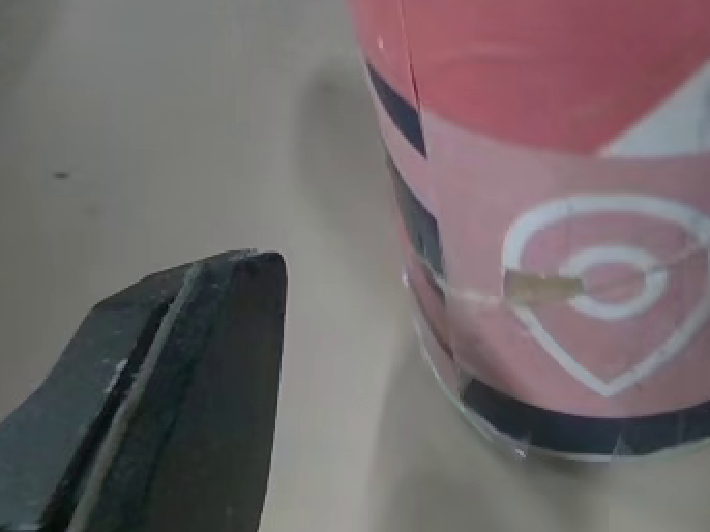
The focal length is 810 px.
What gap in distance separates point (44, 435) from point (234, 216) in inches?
3.60

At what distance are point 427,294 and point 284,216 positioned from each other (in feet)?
0.173

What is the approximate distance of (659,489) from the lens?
0.105 metres

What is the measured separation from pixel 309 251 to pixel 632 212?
0.076 metres

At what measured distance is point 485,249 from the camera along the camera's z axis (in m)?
0.087

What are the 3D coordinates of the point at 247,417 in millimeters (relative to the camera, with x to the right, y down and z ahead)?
(-10, 15, 85)

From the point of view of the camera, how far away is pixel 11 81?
7.87 inches

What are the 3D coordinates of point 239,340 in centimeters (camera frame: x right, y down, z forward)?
(-1.1, 0.7, 8.3)

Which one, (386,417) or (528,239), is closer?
(528,239)

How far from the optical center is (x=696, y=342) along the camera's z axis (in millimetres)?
90

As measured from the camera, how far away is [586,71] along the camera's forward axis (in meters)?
0.066

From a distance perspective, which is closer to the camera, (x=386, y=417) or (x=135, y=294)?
(x=135, y=294)

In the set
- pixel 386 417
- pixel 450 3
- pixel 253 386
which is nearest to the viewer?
pixel 450 3

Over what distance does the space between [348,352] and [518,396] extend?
3.3 cm

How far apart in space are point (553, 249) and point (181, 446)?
40mm

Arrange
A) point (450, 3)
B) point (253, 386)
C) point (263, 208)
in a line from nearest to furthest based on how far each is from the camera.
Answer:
point (450, 3) → point (253, 386) → point (263, 208)

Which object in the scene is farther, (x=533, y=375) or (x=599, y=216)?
(x=533, y=375)

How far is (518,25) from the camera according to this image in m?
0.066

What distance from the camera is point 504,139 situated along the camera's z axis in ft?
0.244

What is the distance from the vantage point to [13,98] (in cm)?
19.4

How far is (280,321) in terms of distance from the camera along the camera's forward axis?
9.8cm

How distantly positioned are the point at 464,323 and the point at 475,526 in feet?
0.090

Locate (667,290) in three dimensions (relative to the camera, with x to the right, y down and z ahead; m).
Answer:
(0.033, 0.003, 0.084)
